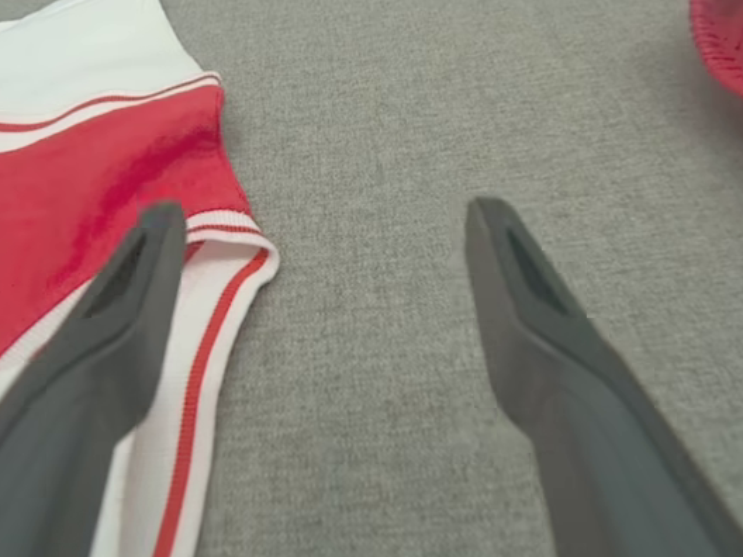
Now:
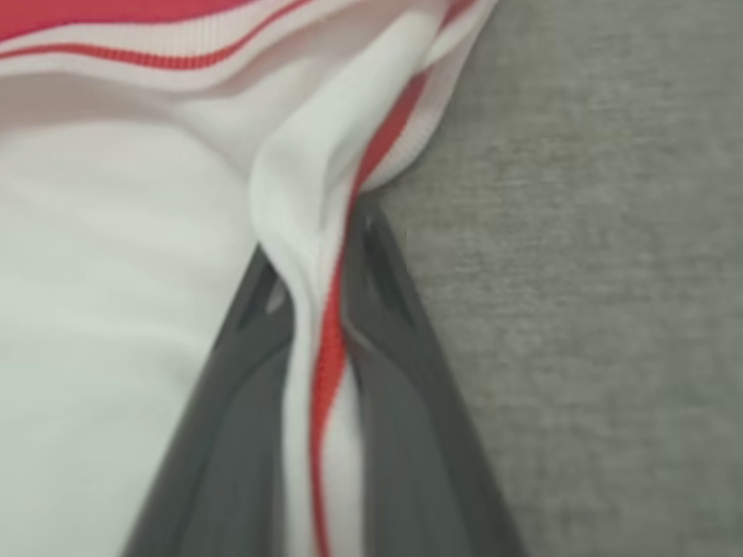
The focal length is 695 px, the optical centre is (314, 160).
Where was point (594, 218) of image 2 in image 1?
[456, 457]
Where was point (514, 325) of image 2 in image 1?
[403, 543]
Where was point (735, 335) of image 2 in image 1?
[548, 542]
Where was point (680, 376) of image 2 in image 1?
out of view
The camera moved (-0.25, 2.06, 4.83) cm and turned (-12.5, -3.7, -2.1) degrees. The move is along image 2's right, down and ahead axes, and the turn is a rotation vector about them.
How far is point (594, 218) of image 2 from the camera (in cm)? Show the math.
Same point in image 1: (456, 457)
Lens distortion: small
Corrected for the turn = (456, 457) rotated by (12.5, 3.7, 2.1) degrees = (485, 299)
Shift in x = 485 − 594 = -109 px
Pixels from centre = 485 − 314 = 171 px
Depth = (focal length × move right − pixels from centre × move ahead) / shift = (695 × (-0.25) − 171 × 4.83) / (-109) = (-173.75 − 825.93) / (-109) = -999.68 / (-109) = 9.2 cm
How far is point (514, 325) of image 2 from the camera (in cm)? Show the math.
Same point in image 1: (403, 543)
Lens distortion: small
Corrected for the turn = (403, 543) rotated by (12.5, 3.7, 2.1) degrees = (429, 370)
Shift in x = 429 − 514 = -85 px
Pixels from centre = 429 − 314 = 115 px
Depth = (focal length × move right − pixels from centre × move ahead) / shift = (695 × (-0.25) − 115 × 4.83) / (-85) = (-173.75 − 555.45) / (-85) = -729.2 / (-85) = 8.6 cm
